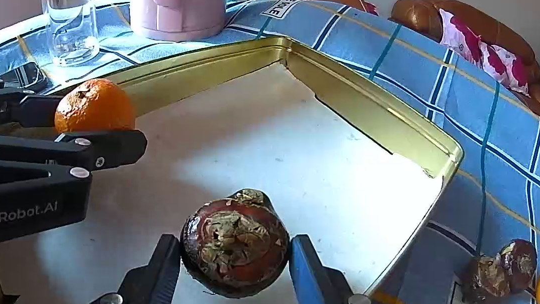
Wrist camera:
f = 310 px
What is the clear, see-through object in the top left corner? A drinking glass or glass jar
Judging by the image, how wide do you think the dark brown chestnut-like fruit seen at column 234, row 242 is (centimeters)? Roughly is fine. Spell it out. four centimetres
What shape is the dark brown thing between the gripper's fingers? Roughly round
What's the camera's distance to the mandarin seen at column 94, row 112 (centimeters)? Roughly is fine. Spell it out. fourteen centimetres
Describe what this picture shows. Black robot grippers hold an orange citrus fruit and a round dark brown bulb-like item over a shallow gold-rimmed tray on a blue checked cloth, with other items around the edges.
